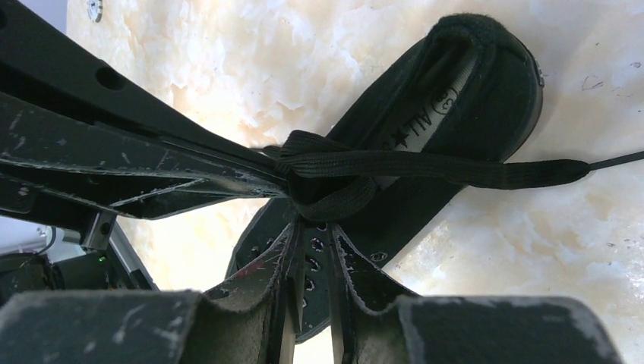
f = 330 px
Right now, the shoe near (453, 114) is 0.077 m from the gripper tips.
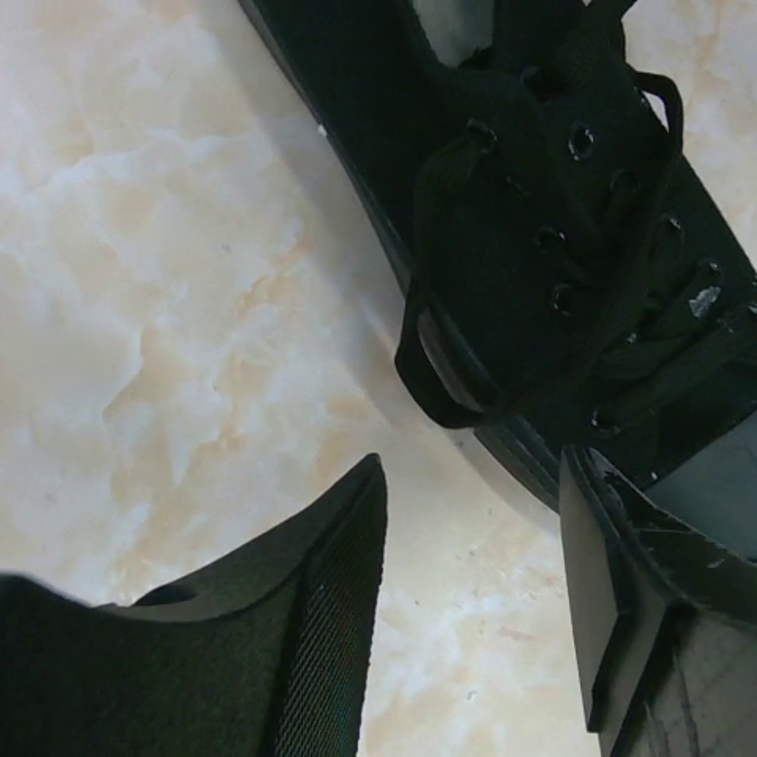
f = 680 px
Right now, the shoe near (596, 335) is 0.046 m from the gripper tips.
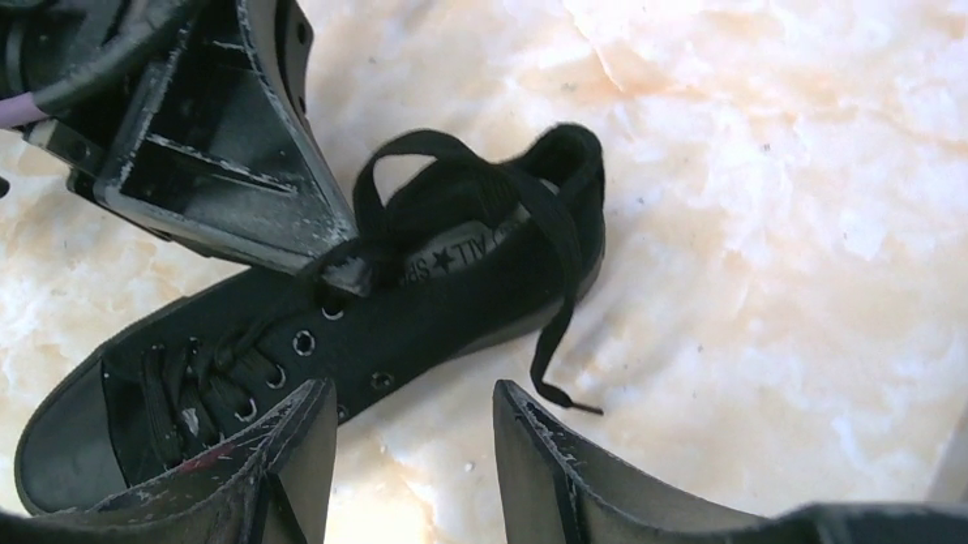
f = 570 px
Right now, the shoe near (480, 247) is 0.061 m from the gripper tips.
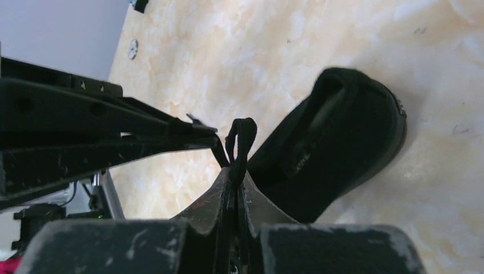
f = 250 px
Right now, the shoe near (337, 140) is 0.061 m from the gripper tips.
